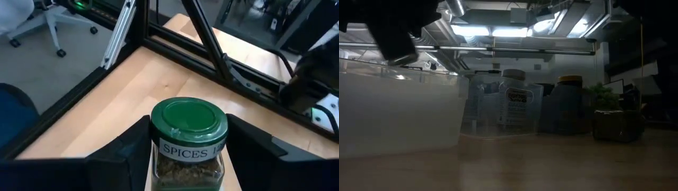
Determine the lateral and vertical displacement of the end effector required to align it with the lid at x=188, y=121 in the gripper frame. Report lengths in inches.
Move 0.0 inches to the right and 0.4 inches up to align with the lid at x=188, y=121.
Would you say the green-lidded spice jar at x=188, y=139 is less than 3 inches from the gripper's fingertips?
yes
